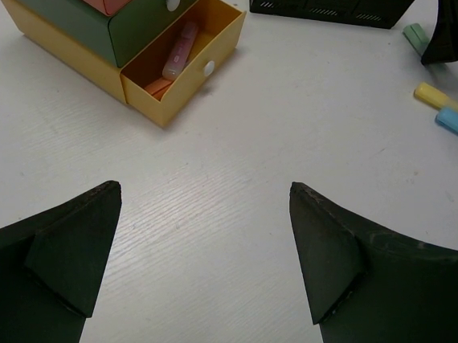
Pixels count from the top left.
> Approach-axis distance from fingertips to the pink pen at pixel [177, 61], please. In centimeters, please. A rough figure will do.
It's 28 cm.
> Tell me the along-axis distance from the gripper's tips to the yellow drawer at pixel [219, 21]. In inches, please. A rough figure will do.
I'd say 14 in.
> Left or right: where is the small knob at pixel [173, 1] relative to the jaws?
Hmm, left.
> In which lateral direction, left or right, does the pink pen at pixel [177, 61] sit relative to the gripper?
Pretty sure it's left.
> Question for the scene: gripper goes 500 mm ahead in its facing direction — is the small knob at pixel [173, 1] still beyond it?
nope
